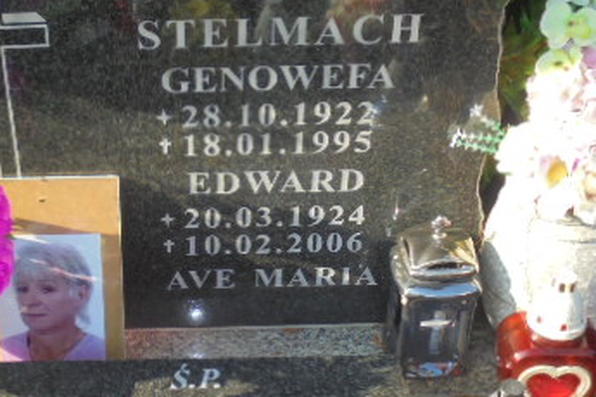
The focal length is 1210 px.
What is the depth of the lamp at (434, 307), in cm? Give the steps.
Endpoints: (438, 215), (432, 379)
Physical span ≈ 17.7 cm
Span in pixels = √((438 − 432)² + (379 − 215)²) = 164 px
Depth = focal length × physical span ÷ span in pixels = 1210 × 17.7 ÷ 164 = 130.6 cm
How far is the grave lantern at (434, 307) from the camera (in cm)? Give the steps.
Endpoints: (438, 215), (431, 379)
Physical span ≈ 17.7 cm
Span in pixels = √((438 − 431)² + (379 − 215)²) = 164 px
Depth = focal length × physical span ÷ span in pixels = 1210 × 17.7 ÷ 164 = 130.6 cm
